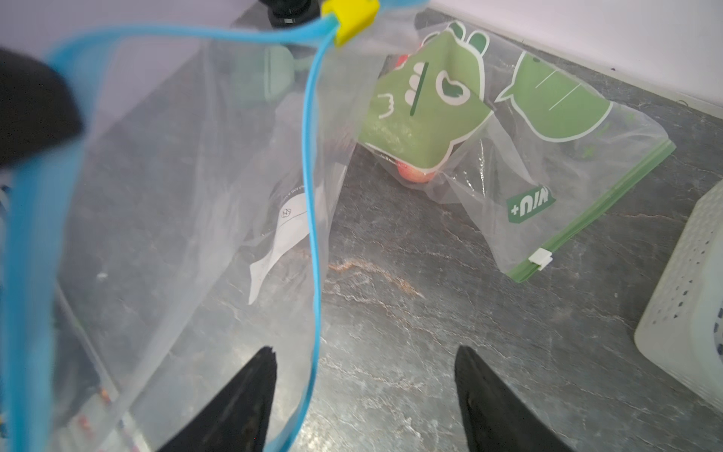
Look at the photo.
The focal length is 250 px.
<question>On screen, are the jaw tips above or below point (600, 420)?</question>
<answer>above</answer>
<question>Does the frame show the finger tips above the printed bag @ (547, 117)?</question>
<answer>no</answer>
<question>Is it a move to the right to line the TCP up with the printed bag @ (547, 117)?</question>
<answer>yes</answer>
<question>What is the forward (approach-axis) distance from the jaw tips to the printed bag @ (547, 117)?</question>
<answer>21.3 cm</answer>
